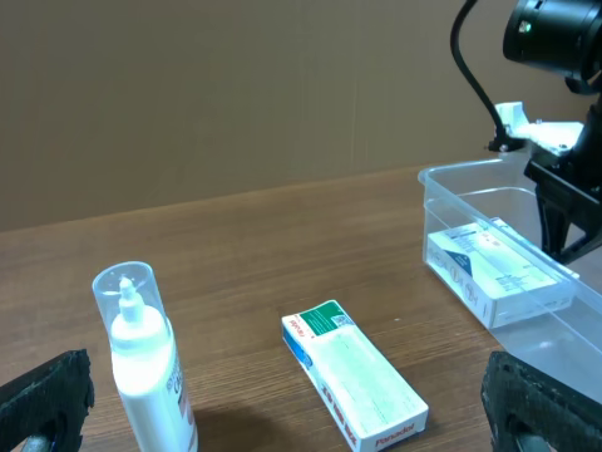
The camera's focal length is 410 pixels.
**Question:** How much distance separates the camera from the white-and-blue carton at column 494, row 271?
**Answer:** Approx. 33.9 cm.

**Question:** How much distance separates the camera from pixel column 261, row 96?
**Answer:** Approx. 57.4 cm.

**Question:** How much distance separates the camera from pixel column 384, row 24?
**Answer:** Approx. 57.8 cm.

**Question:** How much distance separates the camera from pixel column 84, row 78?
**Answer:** Approx. 50.0 cm.

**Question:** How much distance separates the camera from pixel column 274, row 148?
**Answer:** Approx. 61.5 cm.

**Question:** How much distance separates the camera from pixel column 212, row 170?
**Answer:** Approx. 60.2 cm.

